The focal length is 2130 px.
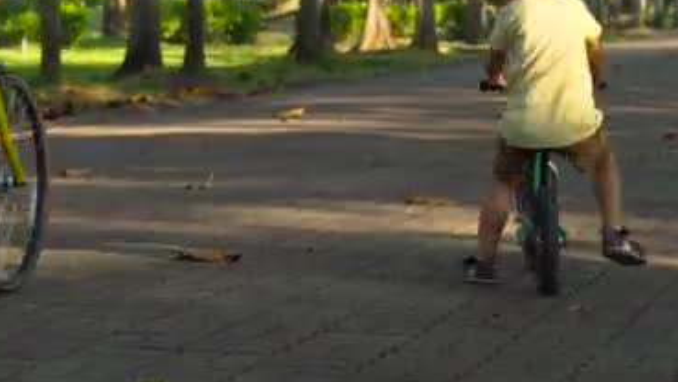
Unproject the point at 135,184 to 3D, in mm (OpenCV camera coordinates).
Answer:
(-1195, -38, 12473)

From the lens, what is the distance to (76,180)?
12748 mm

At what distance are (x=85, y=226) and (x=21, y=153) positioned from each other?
7.69 ft

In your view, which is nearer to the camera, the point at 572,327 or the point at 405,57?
the point at 572,327

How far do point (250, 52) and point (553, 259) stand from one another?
35867mm

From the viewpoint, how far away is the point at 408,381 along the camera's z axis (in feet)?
20.1

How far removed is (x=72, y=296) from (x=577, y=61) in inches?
84.2

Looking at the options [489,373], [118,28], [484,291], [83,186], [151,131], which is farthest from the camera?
[118,28]

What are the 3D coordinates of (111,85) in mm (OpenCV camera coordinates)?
(-2567, -1191, 23996)

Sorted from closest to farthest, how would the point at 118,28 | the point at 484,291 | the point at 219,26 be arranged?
1. the point at 484,291
2. the point at 219,26
3. the point at 118,28

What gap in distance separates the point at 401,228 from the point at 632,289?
7.09 feet

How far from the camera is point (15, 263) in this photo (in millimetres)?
7877

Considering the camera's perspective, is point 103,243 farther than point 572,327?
Yes

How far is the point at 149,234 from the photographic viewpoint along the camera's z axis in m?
9.88

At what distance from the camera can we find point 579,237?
977 centimetres

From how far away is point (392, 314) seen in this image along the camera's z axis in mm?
7401

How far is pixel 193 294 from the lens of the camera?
7.85 m

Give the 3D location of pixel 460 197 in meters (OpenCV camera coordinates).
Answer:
(0.66, 0.04, 11.68)

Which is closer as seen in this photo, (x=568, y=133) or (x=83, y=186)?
(x=568, y=133)

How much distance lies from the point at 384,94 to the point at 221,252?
1507 cm

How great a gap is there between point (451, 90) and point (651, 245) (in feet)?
50.7

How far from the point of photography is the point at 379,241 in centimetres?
962

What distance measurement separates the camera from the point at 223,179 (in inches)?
505
